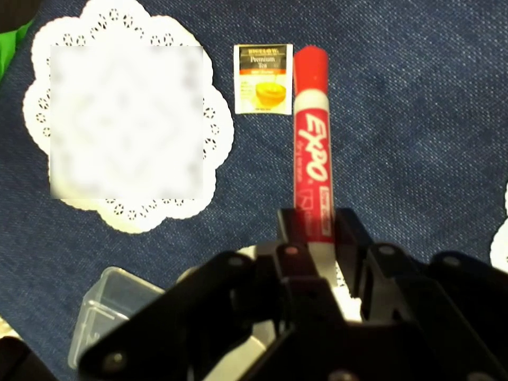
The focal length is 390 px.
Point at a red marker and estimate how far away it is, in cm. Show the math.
Pixel: (313, 173)
Edge pixels: (294, 167), (330, 165)
Size in the image = √((330 − 294)² + (167 − 165)²) = 36 px
Real size ≈ 1.6 cm
Depth = focal length × real size / size in the image = 390 × 1.6 / 36 = 17.3 cm
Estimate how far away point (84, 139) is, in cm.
43.7
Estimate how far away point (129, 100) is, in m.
0.410
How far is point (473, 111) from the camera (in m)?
0.338
